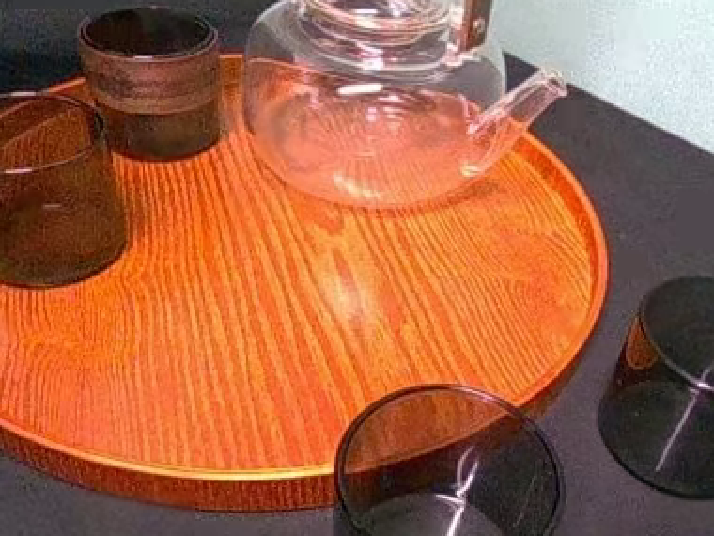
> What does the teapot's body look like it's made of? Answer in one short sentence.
It looks like clear glass.
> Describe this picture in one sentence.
A clear teapot and two dark see-through cups sit on a round orange-brown tray, with two more dark cups beside it on a dark surface.
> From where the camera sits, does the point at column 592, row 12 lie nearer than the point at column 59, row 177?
No.
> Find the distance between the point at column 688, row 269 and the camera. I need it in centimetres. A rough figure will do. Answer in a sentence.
The point at column 688, row 269 sits about 38 cm away.
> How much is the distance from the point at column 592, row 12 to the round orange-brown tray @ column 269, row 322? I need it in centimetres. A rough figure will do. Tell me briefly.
roughly 36 cm
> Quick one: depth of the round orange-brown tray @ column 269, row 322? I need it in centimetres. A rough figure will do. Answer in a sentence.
The depth is 33 cm.
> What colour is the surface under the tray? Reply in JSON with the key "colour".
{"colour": "black"}
